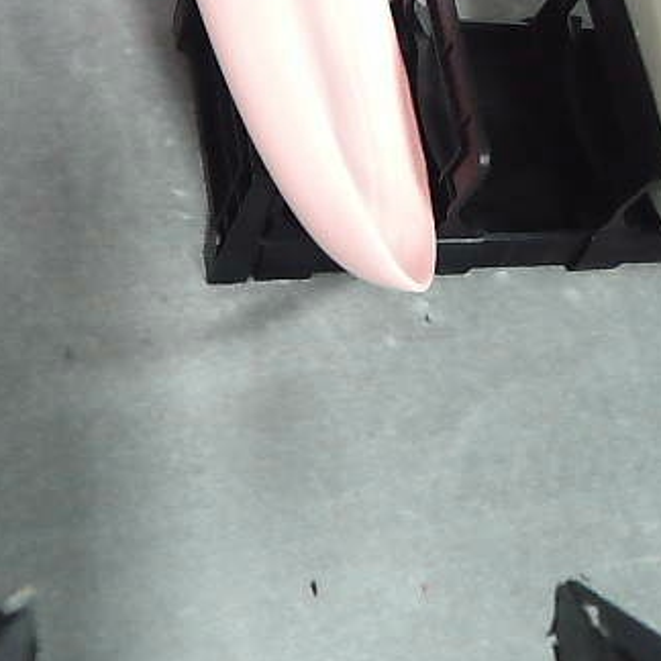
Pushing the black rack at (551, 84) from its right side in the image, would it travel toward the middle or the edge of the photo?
the middle
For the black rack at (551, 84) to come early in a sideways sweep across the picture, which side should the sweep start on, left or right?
right
